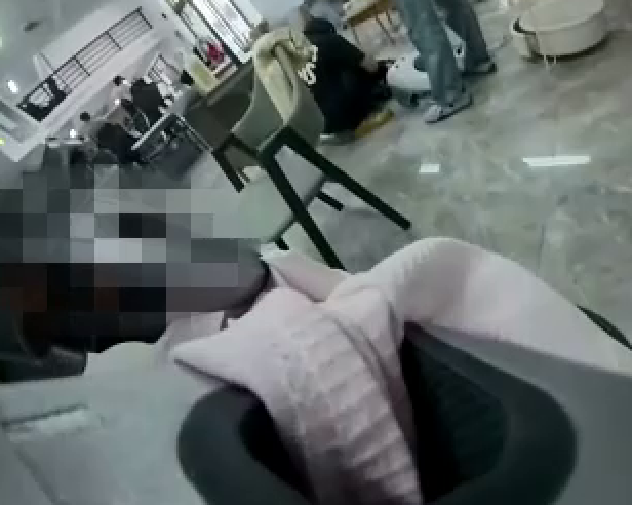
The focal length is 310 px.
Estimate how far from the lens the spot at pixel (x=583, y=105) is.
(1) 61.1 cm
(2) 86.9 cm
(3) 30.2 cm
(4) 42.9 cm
2
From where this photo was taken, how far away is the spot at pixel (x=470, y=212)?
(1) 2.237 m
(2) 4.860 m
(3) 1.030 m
3
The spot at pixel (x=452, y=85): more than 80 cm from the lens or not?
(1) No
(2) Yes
2
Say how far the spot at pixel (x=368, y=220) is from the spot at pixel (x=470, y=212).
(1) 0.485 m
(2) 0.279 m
1
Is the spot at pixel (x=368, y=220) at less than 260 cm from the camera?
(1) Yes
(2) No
1
